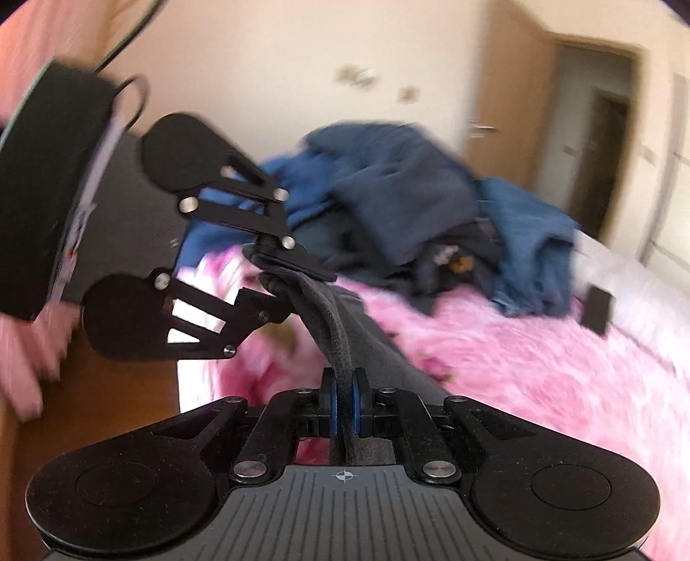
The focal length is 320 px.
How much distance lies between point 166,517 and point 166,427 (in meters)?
0.034

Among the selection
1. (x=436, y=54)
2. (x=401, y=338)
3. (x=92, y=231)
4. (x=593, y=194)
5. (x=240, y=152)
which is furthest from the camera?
(x=593, y=194)

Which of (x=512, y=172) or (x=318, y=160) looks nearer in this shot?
(x=318, y=160)

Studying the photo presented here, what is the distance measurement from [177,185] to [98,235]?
37mm

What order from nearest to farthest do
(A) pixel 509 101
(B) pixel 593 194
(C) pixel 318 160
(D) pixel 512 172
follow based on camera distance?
(C) pixel 318 160 → (A) pixel 509 101 → (D) pixel 512 172 → (B) pixel 593 194

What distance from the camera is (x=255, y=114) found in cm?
115.8

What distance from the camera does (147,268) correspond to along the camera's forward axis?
4.23 inches

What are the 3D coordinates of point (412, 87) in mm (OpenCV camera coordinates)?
(393, -1070, 1356)

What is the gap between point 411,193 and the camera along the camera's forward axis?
38.3 centimetres

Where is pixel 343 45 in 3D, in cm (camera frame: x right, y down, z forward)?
(3.0, -111.3, 110.5)

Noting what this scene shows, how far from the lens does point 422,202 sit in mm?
386

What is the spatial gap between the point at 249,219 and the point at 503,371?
32.7cm

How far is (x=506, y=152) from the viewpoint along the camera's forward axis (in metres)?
1.791

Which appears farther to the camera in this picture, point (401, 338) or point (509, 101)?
point (509, 101)

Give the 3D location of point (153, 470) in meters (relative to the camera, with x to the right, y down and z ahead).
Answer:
(-0.037, 0.035, 0.050)

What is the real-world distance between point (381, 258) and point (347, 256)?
44mm

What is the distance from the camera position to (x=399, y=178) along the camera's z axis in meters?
0.380

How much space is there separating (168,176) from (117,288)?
1.85 inches

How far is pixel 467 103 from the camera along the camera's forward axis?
1.542 metres

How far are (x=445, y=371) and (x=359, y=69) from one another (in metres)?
1.435

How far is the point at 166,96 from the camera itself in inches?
37.27

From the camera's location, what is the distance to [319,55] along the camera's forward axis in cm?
109.8

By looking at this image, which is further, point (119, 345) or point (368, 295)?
point (368, 295)
